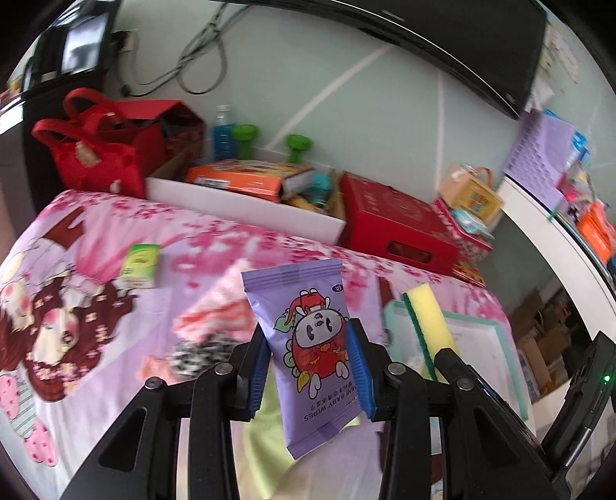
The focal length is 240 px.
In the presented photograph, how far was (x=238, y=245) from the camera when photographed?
36.5cm

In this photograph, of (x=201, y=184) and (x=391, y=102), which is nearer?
(x=201, y=184)

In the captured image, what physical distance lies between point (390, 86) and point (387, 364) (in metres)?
0.711

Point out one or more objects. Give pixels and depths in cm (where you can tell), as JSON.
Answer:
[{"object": "red box", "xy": [397, 227], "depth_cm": 51.5}, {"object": "red bag", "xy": [100, 154]}, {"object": "tray", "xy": [497, 331], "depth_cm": 37.0}, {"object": "pink cartoon bedsheet", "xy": [96, 289]}, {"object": "sponge", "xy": [431, 327], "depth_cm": 17.6}, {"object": "purple baby wipes pack", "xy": [312, 346], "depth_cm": 11.3}]

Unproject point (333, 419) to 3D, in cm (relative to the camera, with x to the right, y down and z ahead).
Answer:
(1.5, 8.7, 11.2)

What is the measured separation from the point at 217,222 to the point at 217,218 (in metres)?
0.015

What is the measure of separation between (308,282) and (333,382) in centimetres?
5.6

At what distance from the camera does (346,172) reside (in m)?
0.679

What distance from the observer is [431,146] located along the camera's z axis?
0.610 meters

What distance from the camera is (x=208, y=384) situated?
0.067m

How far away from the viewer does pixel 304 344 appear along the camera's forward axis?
0.365 feet

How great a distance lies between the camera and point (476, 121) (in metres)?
0.516

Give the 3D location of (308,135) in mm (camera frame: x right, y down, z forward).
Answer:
(3, -375, 613)

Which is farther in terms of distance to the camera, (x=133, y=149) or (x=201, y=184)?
(x=201, y=184)

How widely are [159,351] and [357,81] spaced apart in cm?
72.8

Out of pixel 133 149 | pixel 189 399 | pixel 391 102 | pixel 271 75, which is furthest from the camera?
pixel 391 102

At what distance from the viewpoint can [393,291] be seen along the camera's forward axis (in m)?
0.398

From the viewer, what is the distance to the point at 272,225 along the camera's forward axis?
440 mm
